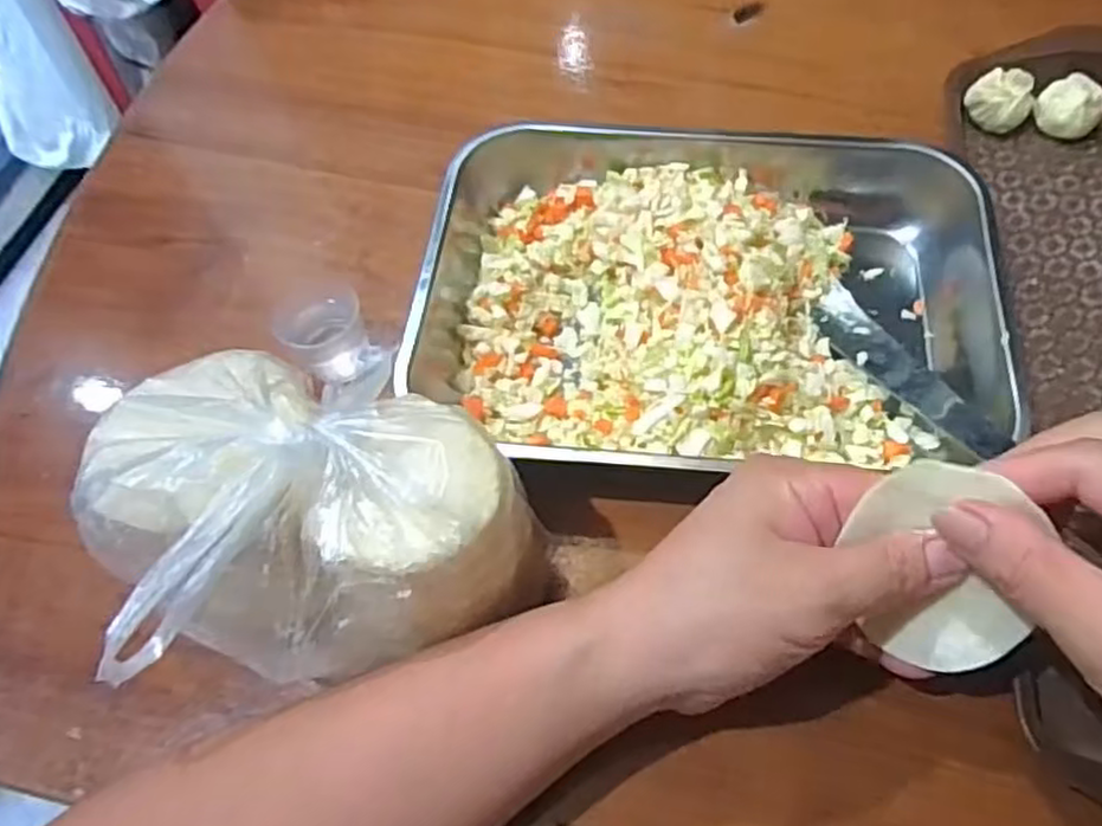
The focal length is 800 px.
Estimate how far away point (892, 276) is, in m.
0.360
